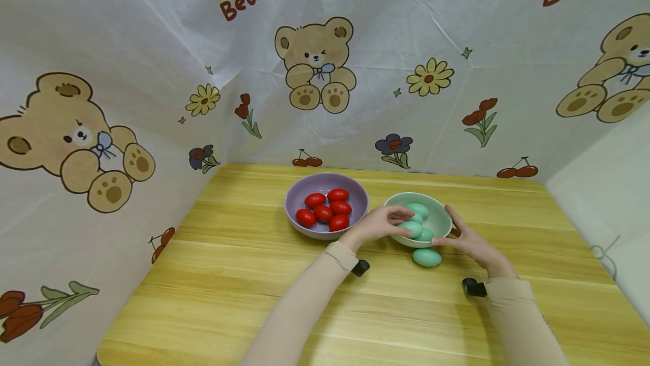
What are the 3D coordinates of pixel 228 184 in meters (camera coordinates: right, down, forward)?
(-0.293, 0.006, 0.750)

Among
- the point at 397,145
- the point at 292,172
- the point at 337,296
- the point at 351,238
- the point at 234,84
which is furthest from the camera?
the point at 292,172

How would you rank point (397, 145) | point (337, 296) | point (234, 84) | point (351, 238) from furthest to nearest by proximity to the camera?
point (397, 145) → point (234, 84) → point (337, 296) → point (351, 238)

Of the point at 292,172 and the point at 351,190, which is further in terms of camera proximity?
the point at 292,172

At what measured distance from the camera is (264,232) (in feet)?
2.04

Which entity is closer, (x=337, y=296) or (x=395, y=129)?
(x=337, y=296)

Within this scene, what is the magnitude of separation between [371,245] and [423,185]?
0.28 meters

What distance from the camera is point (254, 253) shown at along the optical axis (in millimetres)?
576

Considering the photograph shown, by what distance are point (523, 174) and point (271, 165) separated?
762 mm

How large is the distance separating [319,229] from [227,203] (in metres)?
0.29

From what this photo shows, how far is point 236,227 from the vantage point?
0.64m

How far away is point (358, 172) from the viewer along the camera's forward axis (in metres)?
0.77

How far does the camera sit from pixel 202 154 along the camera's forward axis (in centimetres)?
69.0

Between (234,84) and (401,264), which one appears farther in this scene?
(234,84)

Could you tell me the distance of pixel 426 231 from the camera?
539 mm

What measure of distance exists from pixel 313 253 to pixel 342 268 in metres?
0.18

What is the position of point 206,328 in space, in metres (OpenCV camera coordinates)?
(-0.222, 0.310, 0.459)

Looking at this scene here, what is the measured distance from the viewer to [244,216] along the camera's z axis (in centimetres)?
66.5

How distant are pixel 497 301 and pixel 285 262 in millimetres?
408

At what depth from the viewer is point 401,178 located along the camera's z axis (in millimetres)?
744

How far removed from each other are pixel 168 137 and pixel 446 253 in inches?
27.10

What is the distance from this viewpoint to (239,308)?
1.570 ft

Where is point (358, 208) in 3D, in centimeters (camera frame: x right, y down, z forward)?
(9.3, 7.4, 61.1)
